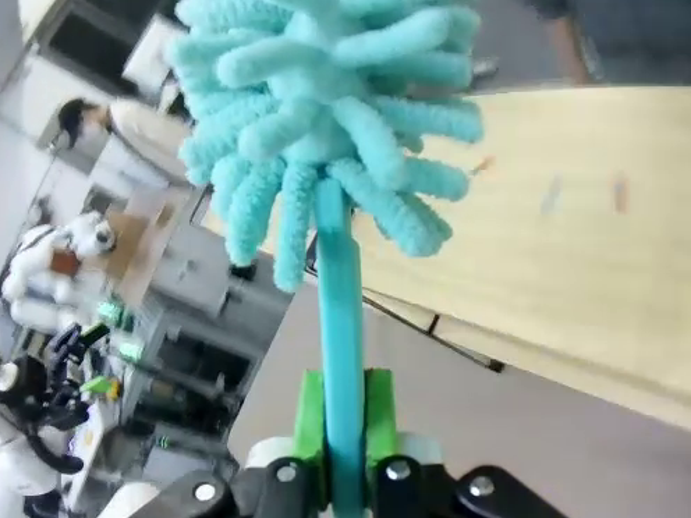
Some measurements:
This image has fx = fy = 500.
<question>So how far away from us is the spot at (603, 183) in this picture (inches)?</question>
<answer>11.5</answer>
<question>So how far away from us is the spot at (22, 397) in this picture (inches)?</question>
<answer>21.0</answer>
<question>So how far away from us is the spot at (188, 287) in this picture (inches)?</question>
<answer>91.5</answer>
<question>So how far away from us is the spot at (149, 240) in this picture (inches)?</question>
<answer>86.0</answer>
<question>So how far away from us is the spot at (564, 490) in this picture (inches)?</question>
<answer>20.9</answer>
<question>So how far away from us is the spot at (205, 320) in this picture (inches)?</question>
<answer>94.6</answer>
